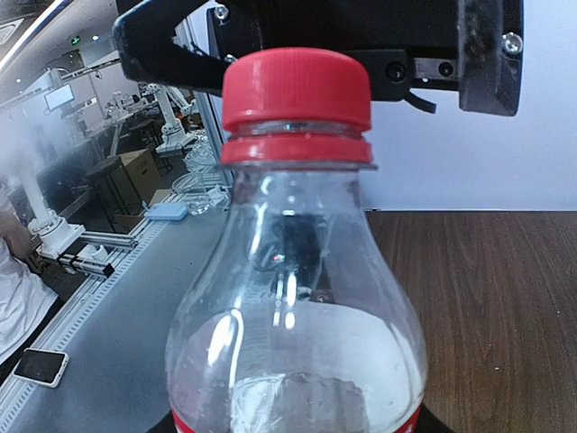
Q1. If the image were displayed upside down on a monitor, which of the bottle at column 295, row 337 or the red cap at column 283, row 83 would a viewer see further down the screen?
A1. The red cap

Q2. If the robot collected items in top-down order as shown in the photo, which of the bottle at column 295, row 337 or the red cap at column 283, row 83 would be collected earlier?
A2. The red cap

